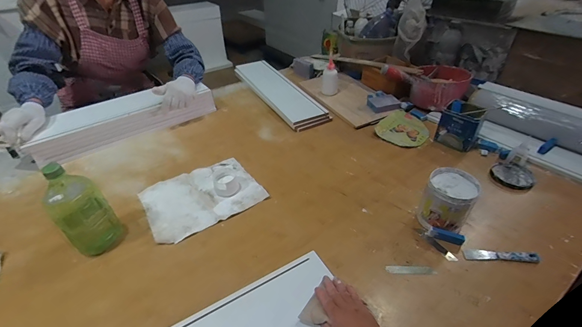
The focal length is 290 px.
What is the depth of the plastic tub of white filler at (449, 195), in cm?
64.2
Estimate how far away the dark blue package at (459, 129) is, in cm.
89.1
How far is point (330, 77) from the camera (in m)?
1.094
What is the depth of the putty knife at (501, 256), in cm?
59.8
